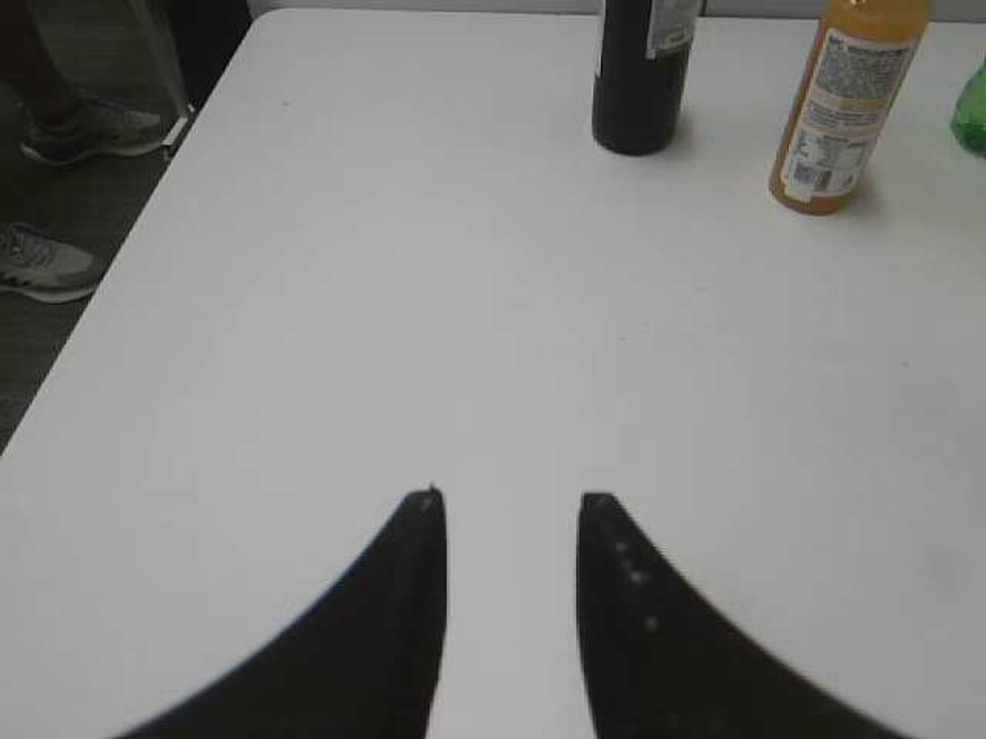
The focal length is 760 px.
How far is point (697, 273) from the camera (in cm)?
44.7
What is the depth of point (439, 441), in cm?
37.9
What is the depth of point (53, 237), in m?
1.441
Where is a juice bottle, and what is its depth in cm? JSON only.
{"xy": [848, 108], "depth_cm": 41.9}
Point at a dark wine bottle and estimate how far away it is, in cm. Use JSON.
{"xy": [646, 79], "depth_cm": 47.7}
